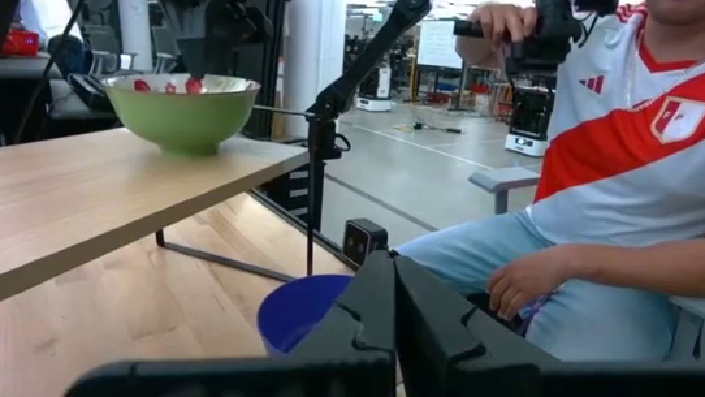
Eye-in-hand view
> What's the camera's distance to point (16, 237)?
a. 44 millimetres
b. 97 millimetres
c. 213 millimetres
c
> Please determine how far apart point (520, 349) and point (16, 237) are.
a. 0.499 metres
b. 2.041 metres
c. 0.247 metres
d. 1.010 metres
c
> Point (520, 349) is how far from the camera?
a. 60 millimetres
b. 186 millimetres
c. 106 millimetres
a
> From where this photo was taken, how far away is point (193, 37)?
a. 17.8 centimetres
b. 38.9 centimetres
b
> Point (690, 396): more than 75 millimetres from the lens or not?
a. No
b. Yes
a
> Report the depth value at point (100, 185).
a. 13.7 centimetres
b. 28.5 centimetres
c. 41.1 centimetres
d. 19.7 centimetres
b
